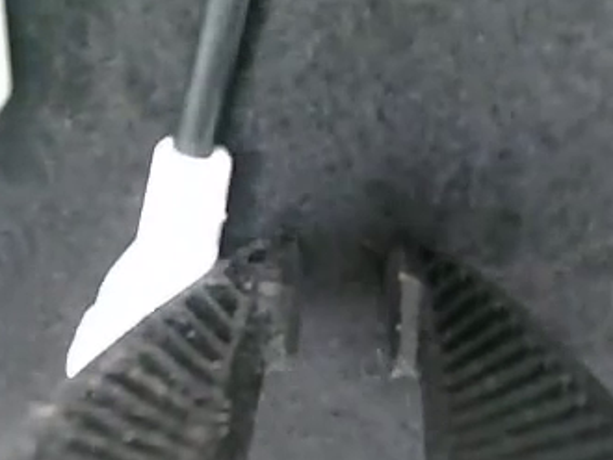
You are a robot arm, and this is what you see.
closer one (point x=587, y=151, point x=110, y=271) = Point x=587, y=151
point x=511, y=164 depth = 11 cm
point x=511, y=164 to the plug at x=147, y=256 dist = 5 cm
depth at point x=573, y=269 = 12 cm
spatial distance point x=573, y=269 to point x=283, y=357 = 4 cm
